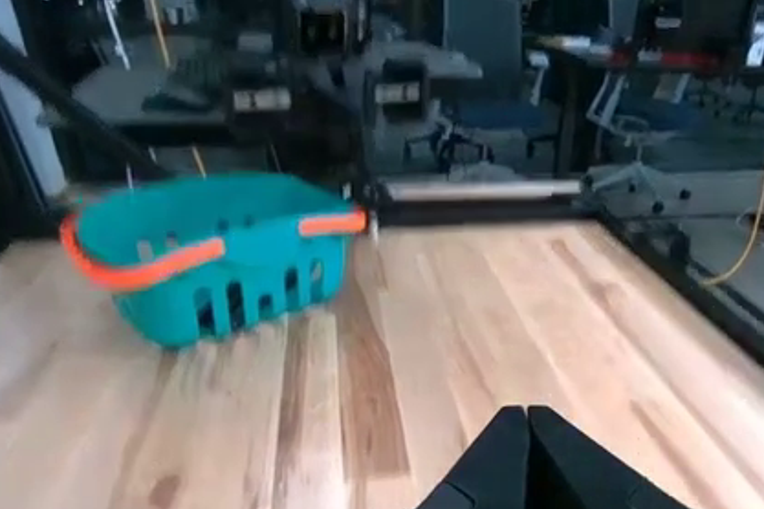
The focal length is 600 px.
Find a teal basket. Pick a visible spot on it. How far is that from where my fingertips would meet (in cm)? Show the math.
Where the fingertips would meet: pixel (529, 429), depth ≈ 10.9 cm
Teal basket: pixel (213, 251), depth ≈ 45.9 cm
Ahead = object depth − fingertip depth = 45.9 − 10.9 = 35.0 cm
Right of the fingertips ≈ -21.2 cm
Down from the fingertips ≈ -7.8 cm
Distance = √(ahead² + right² + down²) = √(35.0² + (-21.2)² + (-7.8)²) = 41.7 cm
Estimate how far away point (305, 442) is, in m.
0.417
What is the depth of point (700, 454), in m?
0.428
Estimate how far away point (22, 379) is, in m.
0.459
